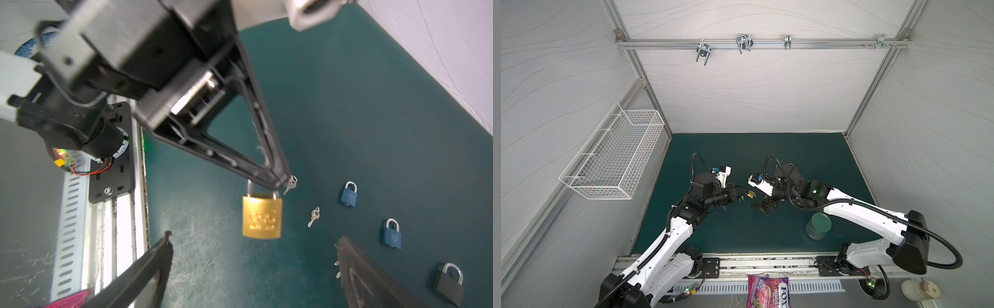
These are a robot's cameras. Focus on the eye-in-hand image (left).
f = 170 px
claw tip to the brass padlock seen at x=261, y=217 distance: 0.02 meters
